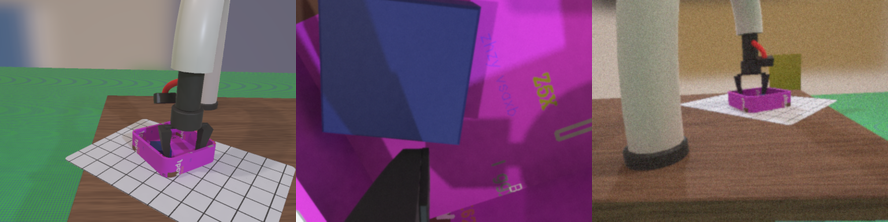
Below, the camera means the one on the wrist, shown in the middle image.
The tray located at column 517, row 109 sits 0.02 metres from the gripper's fingertips.
